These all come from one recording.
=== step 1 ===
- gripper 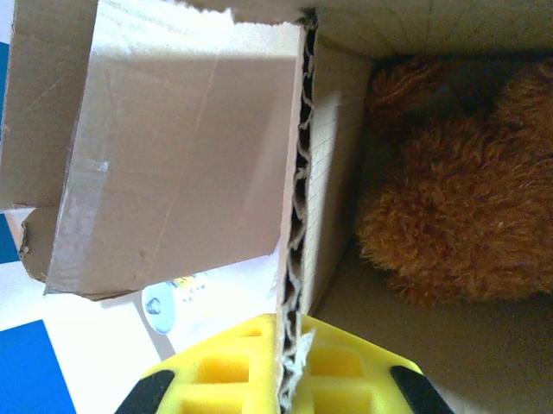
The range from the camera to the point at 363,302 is 7.3 inches.
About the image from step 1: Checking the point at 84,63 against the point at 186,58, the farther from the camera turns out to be the point at 84,63.
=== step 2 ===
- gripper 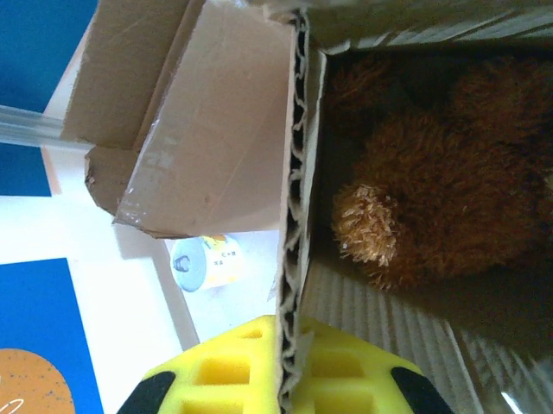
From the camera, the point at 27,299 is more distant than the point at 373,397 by 15.0 inches.
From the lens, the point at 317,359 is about 2.8 inches away.
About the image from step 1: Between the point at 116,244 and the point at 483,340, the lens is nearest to the point at 483,340.
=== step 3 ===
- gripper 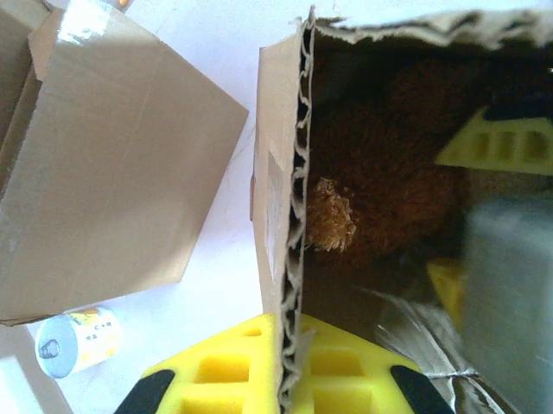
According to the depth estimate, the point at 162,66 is 10.4 inches from the camera.
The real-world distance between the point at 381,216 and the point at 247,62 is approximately 12.1 inches.
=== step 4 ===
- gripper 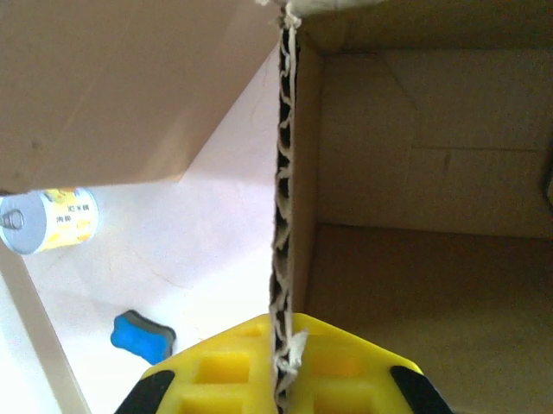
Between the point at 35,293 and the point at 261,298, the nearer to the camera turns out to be the point at 261,298.
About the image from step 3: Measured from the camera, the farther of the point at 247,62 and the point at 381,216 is the point at 247,62.
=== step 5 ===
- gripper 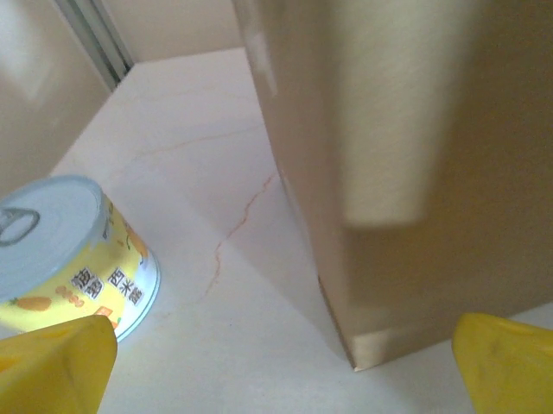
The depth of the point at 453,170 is 2.5 inches.
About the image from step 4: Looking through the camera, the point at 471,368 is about 5.5 inches away.
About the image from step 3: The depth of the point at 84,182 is 9.7 inches.
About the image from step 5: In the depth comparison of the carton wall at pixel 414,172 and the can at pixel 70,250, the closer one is the carton wall.
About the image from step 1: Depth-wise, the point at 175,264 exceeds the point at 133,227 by 2.0 inches.
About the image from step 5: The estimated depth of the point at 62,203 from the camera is 6.5 inches.
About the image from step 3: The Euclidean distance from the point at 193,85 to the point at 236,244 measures 7.3 inches.
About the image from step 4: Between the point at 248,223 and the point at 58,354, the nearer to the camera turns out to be the point at 248,223.
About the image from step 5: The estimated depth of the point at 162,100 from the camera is 13.8 inches.
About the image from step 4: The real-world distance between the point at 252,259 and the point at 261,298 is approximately 1.5 inches.
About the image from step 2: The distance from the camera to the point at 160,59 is 10.5 inches.
